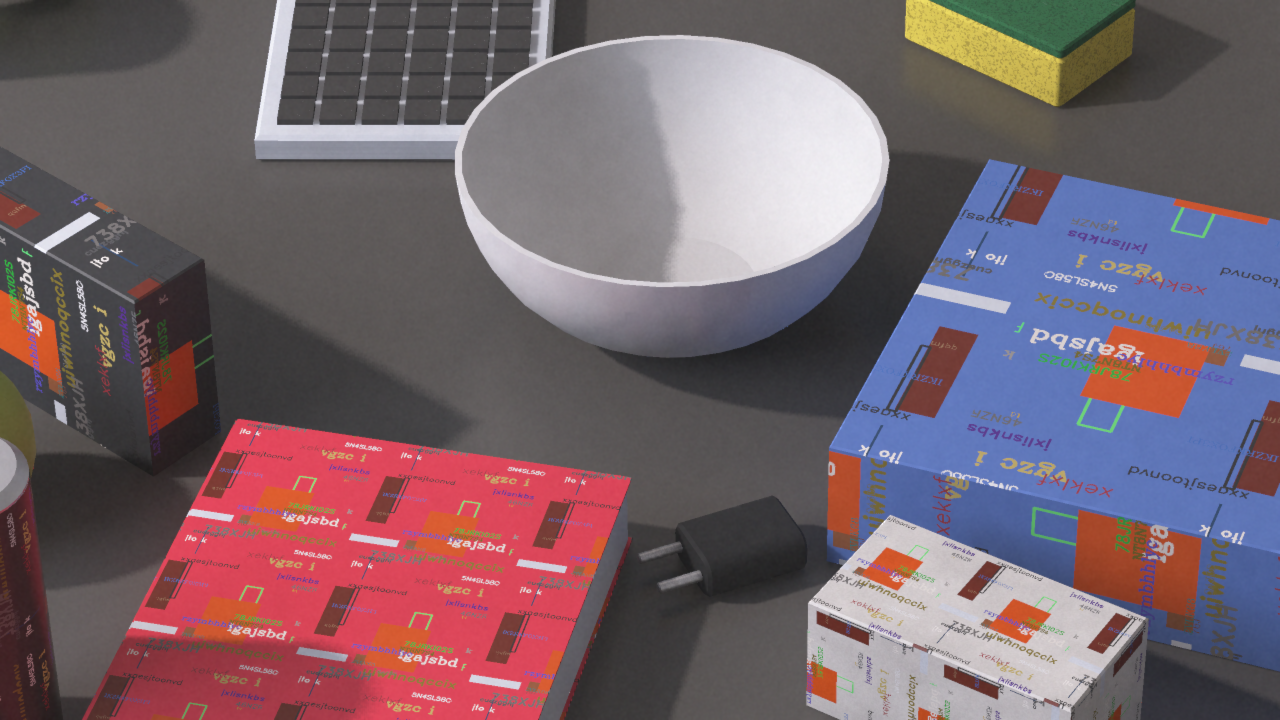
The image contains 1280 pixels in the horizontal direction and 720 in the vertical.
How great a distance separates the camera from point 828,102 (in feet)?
5.787

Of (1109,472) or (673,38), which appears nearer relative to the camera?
(1109,472)

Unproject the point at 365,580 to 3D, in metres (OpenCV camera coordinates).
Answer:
(-0.105, 0.084, 1.568)

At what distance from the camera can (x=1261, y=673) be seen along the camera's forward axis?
156.8cm

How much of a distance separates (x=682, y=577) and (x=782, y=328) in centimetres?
15.2

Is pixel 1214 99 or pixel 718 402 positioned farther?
pixel 1214 99

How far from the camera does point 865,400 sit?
160.7 centimetres

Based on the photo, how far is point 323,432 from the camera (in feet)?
5.378

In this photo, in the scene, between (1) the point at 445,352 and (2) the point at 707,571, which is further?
(1) the point at 445,352

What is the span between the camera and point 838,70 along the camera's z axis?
189.3 cm

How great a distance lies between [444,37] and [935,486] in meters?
0.421

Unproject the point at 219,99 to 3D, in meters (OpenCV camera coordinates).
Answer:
(-0.193, -0.120, 1.881)

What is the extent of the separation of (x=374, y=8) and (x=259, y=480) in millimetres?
366

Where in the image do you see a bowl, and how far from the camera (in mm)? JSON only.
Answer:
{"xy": [671, 190], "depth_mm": 1797}

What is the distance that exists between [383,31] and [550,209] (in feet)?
0.540

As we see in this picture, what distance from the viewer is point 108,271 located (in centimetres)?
162.8

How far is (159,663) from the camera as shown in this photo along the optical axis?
153.3cm

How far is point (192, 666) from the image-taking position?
1531mm
